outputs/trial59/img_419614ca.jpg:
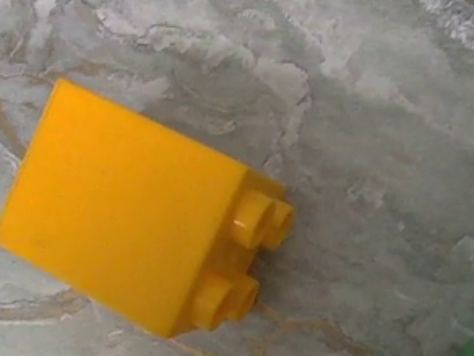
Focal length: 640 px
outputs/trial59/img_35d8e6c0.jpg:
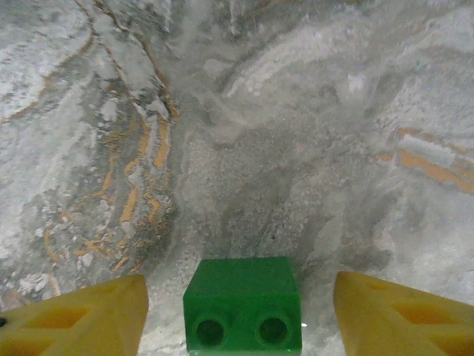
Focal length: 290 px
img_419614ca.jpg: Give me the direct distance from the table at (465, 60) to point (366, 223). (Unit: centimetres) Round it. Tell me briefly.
Somewhere around 4 cm.
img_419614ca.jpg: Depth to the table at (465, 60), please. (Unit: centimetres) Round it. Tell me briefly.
Looks like 12 cm.
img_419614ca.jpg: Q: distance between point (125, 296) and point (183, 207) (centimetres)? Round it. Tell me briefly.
About 2 cm.
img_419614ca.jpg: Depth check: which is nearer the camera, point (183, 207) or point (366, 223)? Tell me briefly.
Point (183, 207) is in front.
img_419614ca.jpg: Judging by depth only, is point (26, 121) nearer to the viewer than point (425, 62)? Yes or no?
no
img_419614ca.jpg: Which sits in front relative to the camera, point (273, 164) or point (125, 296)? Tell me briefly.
The nearer one is point (125, 296).
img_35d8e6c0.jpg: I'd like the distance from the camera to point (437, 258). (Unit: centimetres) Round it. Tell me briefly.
That's 10 cm.
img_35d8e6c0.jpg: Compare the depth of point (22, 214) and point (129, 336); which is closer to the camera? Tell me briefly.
It's point (129, 336).
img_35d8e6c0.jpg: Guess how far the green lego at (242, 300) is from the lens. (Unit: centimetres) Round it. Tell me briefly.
8 cm or so.
